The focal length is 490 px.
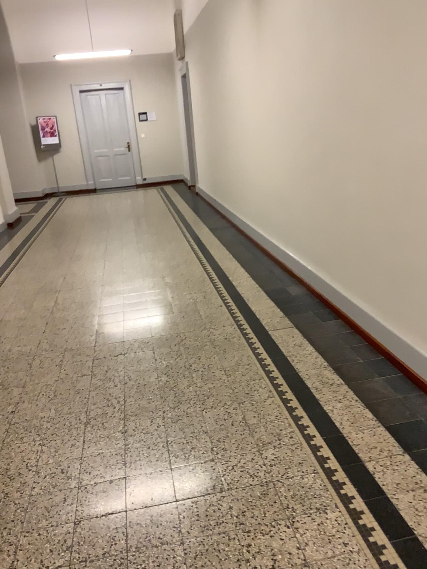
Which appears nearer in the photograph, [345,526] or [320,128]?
[345,526]

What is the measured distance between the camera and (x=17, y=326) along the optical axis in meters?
3.86

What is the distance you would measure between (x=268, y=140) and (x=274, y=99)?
430mm

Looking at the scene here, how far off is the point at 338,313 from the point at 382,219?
37.9 inches

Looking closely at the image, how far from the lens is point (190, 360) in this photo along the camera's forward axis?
10.2ft

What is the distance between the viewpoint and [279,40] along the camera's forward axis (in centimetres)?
413

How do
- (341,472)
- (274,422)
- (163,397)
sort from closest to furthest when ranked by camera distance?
(341,472) → (274,422) → (163,397)

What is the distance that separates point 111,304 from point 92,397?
149cm

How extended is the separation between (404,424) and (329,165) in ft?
6.14

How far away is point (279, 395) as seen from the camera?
2625 millimetres

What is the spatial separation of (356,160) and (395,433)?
1.63m

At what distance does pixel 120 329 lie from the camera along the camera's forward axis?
365 centimetres

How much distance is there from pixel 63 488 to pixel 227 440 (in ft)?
2.45

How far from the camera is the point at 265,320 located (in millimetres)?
3583

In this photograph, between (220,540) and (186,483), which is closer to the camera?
(220,540)

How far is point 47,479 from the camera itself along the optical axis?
7.04 feet

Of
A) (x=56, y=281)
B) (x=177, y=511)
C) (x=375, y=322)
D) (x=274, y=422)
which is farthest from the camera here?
(x=56, y=281)

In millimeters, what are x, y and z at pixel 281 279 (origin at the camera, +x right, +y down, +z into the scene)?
(621, -49, 4415)

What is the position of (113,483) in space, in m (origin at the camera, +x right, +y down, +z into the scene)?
(-0.43, 0.85, 2.08)

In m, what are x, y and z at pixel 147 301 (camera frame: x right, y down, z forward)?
(-0.56, 0.15, 4.14)

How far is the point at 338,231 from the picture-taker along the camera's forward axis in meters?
3.44

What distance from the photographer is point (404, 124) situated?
2.44 m

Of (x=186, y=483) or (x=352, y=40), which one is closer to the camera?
(x=186, y=483)
